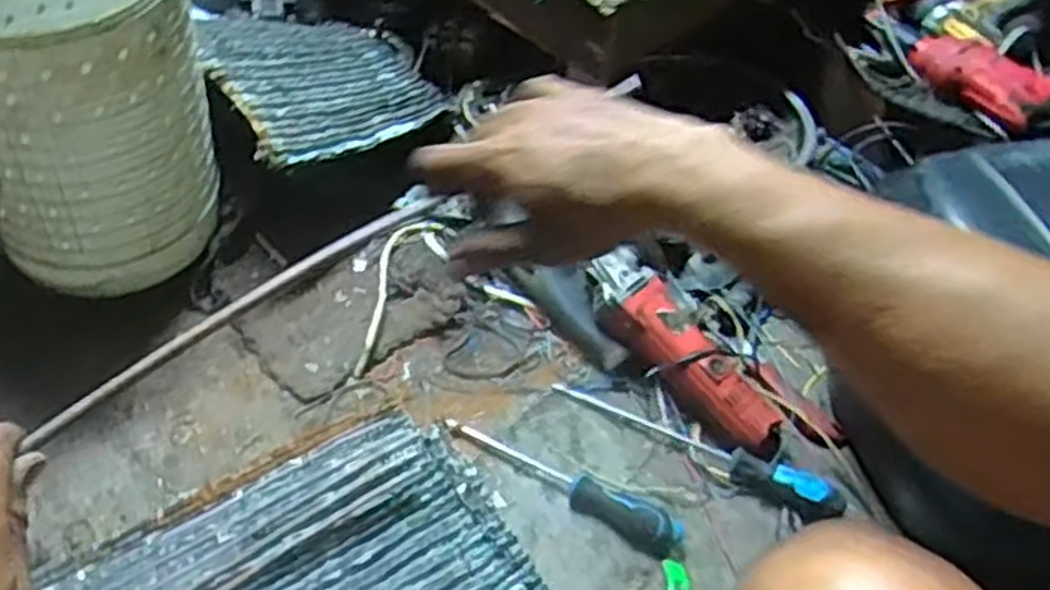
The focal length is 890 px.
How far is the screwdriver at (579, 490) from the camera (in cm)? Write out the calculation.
Edge pixels: (447, 426), (683, 545)
Real size parallel to the image plane: about 26.5 cm
Size in the image = sqrt((683 - 447)^2 + (545 - 426)^2) = 264 px
Distance from the camera = focal length * real size / size in the image = 890 * 26.5 / 264 = 89.3 cm
